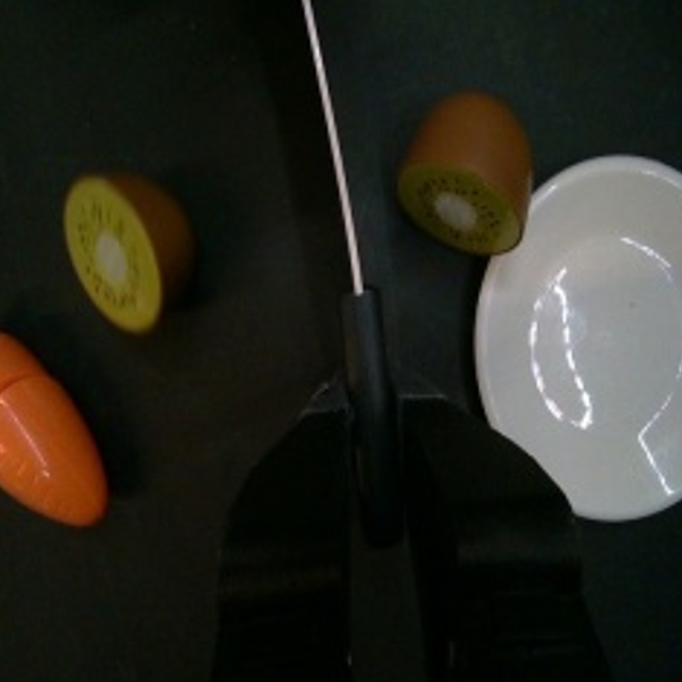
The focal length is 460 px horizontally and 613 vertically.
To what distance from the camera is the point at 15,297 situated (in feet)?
0.68

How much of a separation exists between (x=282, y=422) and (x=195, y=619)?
76mm

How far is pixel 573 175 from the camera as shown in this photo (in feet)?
0.53

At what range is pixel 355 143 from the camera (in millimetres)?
183

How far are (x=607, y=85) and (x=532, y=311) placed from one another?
73 millimetres

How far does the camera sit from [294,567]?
0.232 ft

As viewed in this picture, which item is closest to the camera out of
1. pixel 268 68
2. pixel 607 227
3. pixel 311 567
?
pixel 311 567

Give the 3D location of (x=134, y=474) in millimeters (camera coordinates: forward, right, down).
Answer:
(200, -90, 44)

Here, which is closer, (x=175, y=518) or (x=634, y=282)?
(x=634, y=282)

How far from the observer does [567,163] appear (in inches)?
6.80

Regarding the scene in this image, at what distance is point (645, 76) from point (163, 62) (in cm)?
19.5

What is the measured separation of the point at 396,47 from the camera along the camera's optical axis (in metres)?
0.18

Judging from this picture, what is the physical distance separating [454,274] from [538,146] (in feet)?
0.16

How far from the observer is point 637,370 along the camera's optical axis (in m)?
0.17

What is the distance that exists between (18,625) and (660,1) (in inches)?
13.09

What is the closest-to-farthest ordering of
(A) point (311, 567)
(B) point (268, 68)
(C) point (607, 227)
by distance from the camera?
1. (A) point (311, 567)
2. (C) point (607, 227)
3. (B) point (268, 68)

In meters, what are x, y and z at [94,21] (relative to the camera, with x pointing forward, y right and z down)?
(0.199, -0.108, -0.104)

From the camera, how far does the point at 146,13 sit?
0.20 m

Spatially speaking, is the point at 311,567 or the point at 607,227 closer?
the point at 311,567

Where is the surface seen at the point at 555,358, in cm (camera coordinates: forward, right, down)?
(16.8, 8.0, 0.5)

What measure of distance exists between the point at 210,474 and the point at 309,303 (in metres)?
0.07

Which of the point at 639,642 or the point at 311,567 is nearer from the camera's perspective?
the point at 311,567

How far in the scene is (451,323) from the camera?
0.588 feet
